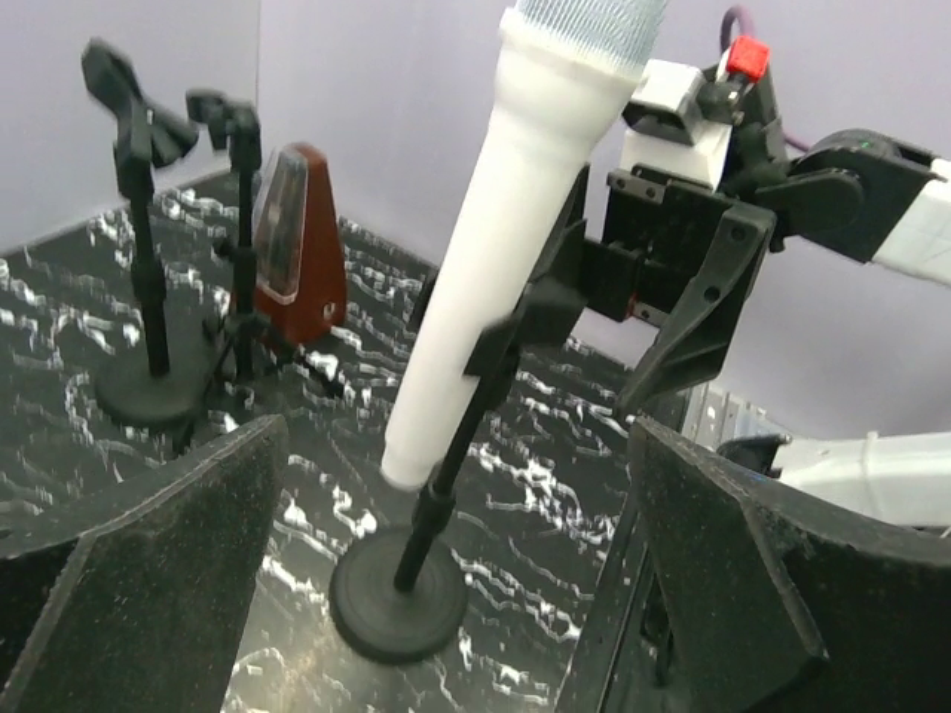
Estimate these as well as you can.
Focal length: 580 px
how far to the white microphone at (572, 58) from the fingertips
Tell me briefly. My estimate: 11.3 cm.
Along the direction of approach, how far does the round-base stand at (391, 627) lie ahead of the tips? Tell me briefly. Close to 4.3 cm.
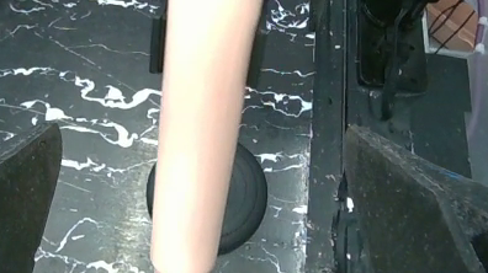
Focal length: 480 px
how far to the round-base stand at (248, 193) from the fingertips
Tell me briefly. My estimate: 29.9 cm.
